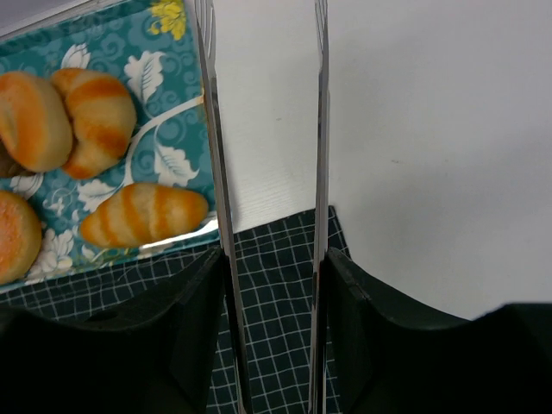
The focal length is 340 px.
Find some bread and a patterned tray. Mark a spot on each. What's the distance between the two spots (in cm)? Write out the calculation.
Bread: pixel (98, 101), depth ≈ 31.6 cm
Patterned tray: pixel (139, 40), depth ≈ 35.9 cm
Offset across the image ≈ 8.0 cm
Depth offset = 35.9 - 31.6 = 4.3 cm
Distance = √(offset across the image² + depth offset²) = √(8.0² + 4.3²) = 9.1 cm
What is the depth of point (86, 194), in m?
0.363
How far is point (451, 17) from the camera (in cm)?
31.9
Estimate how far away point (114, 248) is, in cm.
35.8
